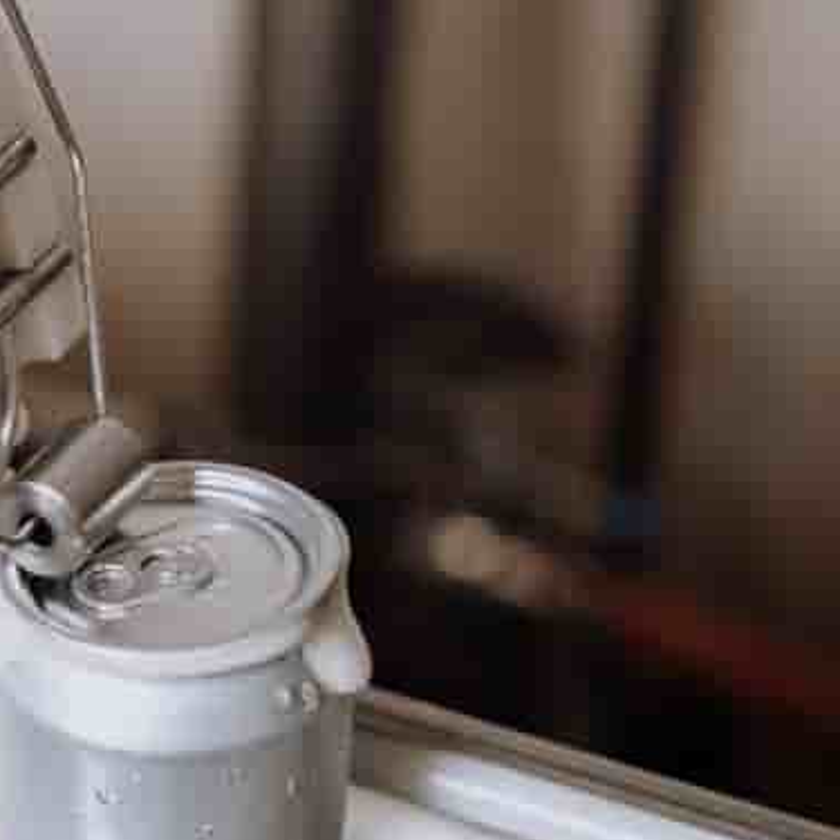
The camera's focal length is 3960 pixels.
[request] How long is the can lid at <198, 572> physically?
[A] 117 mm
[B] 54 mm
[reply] B
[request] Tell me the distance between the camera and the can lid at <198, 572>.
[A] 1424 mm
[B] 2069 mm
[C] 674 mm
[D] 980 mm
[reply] C
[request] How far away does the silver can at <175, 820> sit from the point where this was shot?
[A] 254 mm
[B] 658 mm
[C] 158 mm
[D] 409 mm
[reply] B
